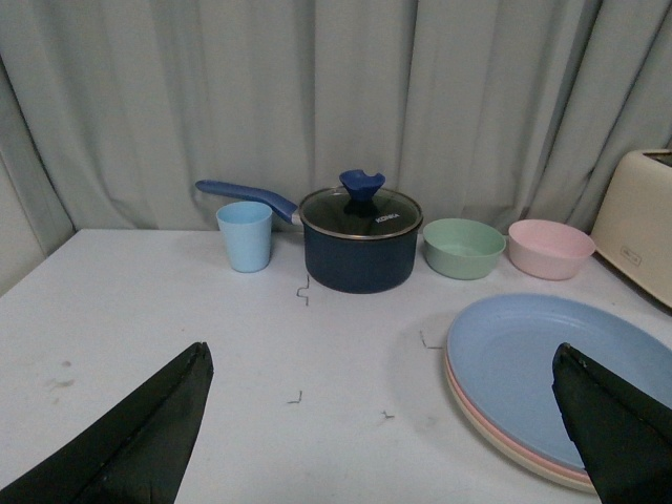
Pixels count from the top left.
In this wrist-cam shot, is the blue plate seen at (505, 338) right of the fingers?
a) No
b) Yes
b
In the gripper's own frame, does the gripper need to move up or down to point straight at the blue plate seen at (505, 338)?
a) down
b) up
a
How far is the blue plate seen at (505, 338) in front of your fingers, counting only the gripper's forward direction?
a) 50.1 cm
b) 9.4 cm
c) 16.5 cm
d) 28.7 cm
d
